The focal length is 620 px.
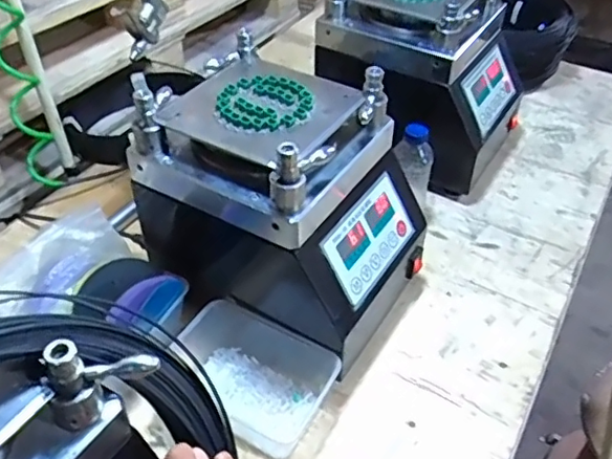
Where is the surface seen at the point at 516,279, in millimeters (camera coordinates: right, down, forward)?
(297, 70, 870)

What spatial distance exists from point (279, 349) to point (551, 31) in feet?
2.871

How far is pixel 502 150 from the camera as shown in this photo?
3.565 feet

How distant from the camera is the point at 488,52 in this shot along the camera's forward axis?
0.965 m

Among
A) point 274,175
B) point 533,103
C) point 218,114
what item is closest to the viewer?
point 274,175

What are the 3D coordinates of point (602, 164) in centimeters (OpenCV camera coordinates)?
(52.3, -11.6, 108.1)

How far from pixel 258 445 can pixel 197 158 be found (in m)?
0.314

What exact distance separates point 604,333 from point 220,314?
1.548 m

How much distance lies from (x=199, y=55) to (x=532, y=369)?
1045 mm

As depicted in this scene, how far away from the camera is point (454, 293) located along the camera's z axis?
2.766ft

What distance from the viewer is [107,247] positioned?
2.454ft

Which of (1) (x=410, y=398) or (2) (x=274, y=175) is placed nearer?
(2) (x=274, y=175)

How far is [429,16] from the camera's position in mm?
852

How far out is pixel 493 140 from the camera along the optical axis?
42.08 inches

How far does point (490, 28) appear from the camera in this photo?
1.037 metres

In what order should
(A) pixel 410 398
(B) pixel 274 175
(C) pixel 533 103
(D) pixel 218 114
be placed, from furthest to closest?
(C) pixel 533 103 → (A) pixel 410 398 → (D) pixel 218 114 → (B) pixel 274 175

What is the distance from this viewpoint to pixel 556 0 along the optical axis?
1.249m

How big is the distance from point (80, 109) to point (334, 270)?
79.2 centimetres

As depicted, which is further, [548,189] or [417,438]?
[548,189]

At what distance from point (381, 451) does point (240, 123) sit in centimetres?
38.7

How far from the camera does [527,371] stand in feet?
2.466

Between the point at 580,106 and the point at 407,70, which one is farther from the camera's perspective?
the point at 580,106

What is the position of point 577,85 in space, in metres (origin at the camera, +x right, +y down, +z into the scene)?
(0.578, -0.306, 1.296)
